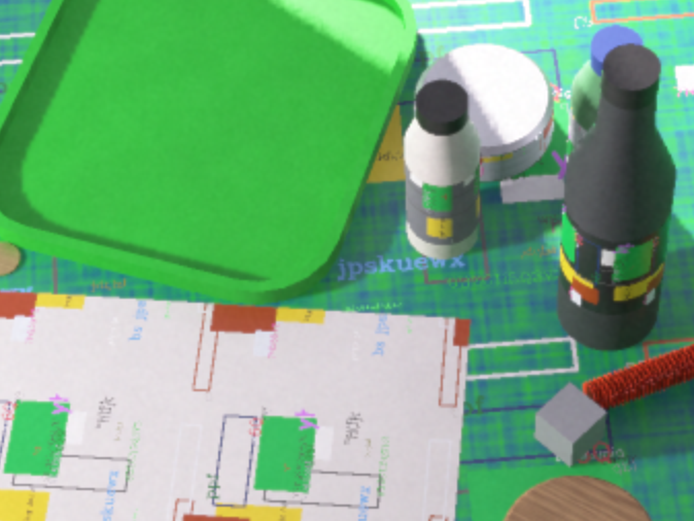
**Question:** Nearer to camera: the tray at 198,114, or the bottle at 616,211?
A. the bottle
B. the tray
**Answer:** A

**Question:** Find the depth of the can at 501,106.
A. 2.8 ft
B. 4.8 ft
**Answer:** B

**Question:** the depth at point 11,250?
A. 27.6 ft
B. 8.6 ft
C. 15.4 ft
D. 4.8 ft
**Answer:** D

**Question:** Any idea how far the tray at 198,114 is from point 408,180?
A. 0.8 ft
B. 0.6 ft
**Answer:** B

